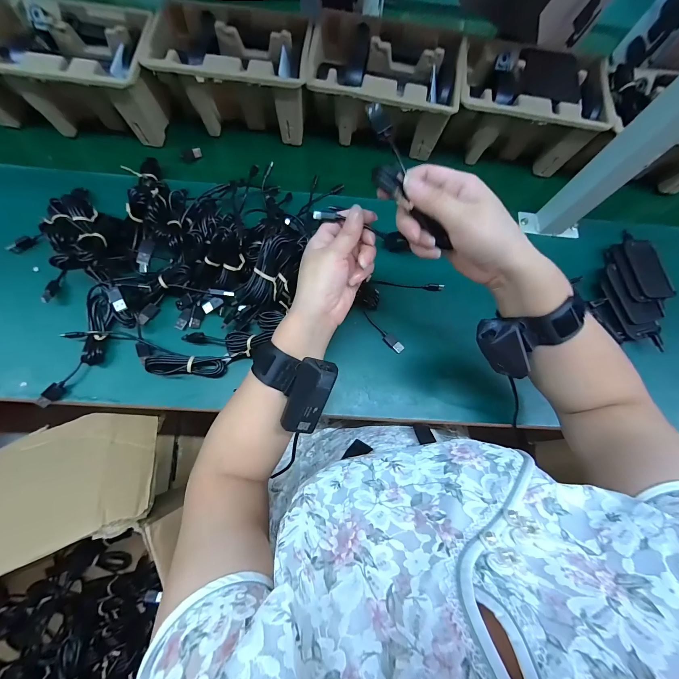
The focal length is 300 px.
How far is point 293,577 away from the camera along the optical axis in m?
0.163

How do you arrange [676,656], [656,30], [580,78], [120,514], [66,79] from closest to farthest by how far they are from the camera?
[676,656] → [120,514] → [66,79] → [580,78] → [656,30]

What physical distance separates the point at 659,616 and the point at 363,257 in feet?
0.943

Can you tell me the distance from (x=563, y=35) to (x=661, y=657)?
0.773 metres

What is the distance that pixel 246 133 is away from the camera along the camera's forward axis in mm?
530

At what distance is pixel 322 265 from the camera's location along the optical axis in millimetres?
273

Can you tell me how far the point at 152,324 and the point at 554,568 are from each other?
472 mm

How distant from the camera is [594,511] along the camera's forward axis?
0.202 metres

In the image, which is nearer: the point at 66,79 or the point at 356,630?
the point at 356,630

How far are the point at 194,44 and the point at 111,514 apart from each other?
24.98 inches

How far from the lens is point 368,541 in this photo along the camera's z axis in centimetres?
18.7

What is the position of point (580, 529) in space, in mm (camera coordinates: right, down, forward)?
(156, 123, 194)

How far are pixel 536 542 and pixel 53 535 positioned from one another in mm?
578

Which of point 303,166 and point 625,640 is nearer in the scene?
point 625,640

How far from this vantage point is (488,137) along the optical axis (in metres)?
0.480

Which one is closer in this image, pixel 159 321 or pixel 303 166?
pixel 159 321

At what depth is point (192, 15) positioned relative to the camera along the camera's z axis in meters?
0.445

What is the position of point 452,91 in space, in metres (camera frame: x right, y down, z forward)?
(0.163, -0.357, 0.429)

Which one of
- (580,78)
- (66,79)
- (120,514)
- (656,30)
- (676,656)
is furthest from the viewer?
(656,30)

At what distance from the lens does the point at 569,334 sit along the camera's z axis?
265 mm

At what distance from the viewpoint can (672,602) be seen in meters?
0.151

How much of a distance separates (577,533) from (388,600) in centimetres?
13.2

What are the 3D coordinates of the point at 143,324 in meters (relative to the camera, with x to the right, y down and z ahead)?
(-0.266, -0.021, 0.405)
